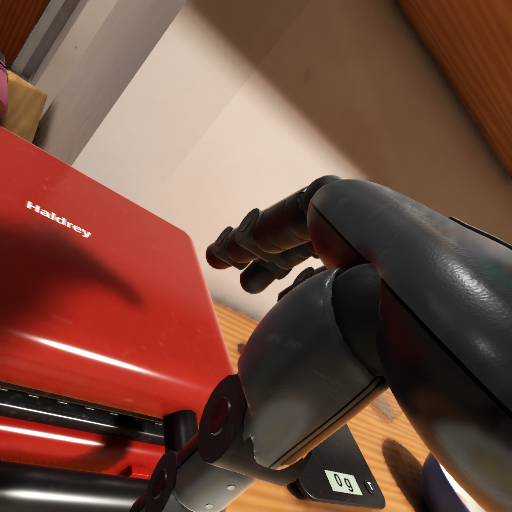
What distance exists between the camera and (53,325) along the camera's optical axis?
21.7 cm

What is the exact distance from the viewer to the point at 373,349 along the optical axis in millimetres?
83

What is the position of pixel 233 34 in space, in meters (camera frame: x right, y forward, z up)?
(-0.024, 0.449, 0.239)

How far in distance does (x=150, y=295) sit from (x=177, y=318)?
0.084ft

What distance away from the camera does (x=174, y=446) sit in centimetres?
24.9

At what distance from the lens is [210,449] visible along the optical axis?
10.3 centimetres

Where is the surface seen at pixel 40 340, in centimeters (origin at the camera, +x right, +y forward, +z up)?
(-10.8, 20.9, -4.2)

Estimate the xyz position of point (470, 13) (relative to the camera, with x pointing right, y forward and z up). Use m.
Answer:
(0.195, 0.379, 0.220)

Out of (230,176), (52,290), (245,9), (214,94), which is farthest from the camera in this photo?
(230,176)

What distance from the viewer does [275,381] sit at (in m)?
0.09

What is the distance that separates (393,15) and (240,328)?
1.512ft

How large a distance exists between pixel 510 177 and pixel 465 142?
0.441ft

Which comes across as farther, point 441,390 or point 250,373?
point 250,373

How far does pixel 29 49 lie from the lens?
287.9 cm

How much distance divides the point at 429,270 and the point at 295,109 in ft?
1.58

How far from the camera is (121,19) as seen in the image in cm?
73.6

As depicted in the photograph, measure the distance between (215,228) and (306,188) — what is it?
448mm

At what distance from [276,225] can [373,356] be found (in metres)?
0.08

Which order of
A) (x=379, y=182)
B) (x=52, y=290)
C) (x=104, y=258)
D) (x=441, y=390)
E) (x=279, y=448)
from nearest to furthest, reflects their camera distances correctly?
(x=441, y=390) < (x=279, y=448) < (x=52, y=290) < (x=104, y=258) < (x=379, y=182)

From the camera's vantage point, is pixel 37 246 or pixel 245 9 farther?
pixel 245 9

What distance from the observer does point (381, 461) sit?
640mm

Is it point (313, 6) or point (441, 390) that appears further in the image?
point (313, 6)

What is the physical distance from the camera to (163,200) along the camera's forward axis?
1.767 ft
